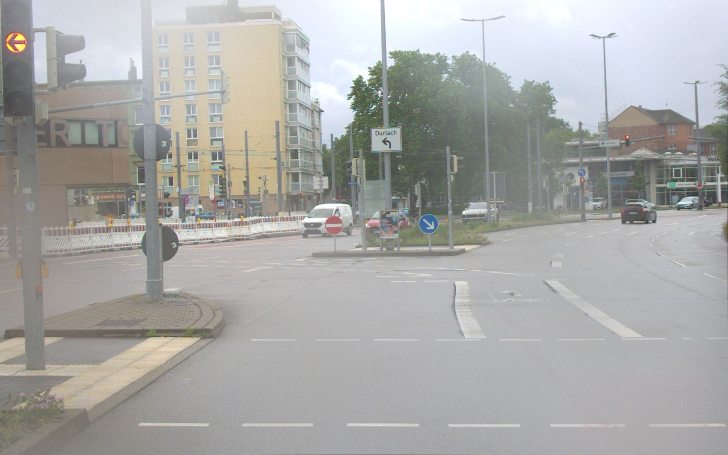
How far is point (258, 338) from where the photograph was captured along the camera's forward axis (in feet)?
50.1

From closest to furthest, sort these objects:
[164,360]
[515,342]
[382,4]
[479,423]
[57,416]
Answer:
1. [57,416]
2. [479,423]
3. [164,360]
4. [515,342]
5. [382,4]

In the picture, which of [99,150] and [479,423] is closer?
[479,423]

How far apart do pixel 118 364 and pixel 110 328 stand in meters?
2.78

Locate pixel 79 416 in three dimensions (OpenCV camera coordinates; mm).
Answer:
(-1934, 1316, 8895)

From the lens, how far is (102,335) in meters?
15.1

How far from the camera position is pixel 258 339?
50.2 feet

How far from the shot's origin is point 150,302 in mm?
19656

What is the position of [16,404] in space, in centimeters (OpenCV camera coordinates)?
(-267, 139, 1006)

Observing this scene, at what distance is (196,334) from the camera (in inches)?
592

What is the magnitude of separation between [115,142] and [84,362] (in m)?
53.2

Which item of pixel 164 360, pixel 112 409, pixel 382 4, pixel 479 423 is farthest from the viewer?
pixel 382 4

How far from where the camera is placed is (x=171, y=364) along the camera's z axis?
12.8 m

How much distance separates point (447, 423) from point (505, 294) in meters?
13.6

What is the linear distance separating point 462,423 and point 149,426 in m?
2.21

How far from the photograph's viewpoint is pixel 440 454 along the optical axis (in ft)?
26.6

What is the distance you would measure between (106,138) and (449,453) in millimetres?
58089

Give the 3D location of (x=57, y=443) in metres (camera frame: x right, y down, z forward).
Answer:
(-1.88, 1.35, 8.02)

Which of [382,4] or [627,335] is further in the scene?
[382,4]

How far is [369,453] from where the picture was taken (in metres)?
8.09

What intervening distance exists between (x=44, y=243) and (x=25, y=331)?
33628 millimetres

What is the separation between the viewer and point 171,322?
15971 millimetres

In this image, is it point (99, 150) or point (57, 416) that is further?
point (99, 150)
